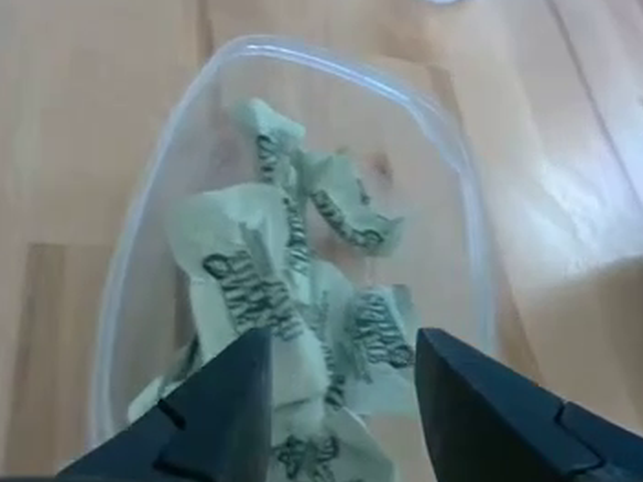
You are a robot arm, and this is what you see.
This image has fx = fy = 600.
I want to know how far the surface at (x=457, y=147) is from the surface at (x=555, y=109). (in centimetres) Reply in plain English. A straight line from the surface at (x=457, y=147) to the surface at (x=555, y=109) would be 8.0 cm long.
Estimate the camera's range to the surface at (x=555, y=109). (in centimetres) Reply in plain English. The z-distance from the camera to the surface at (x=555, y=109) is 31.4 cm.
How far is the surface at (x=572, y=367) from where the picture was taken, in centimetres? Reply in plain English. Looking through the camera, the surface at (x=572, y=367) is about 23.2 cm away.
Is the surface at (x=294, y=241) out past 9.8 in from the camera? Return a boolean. false
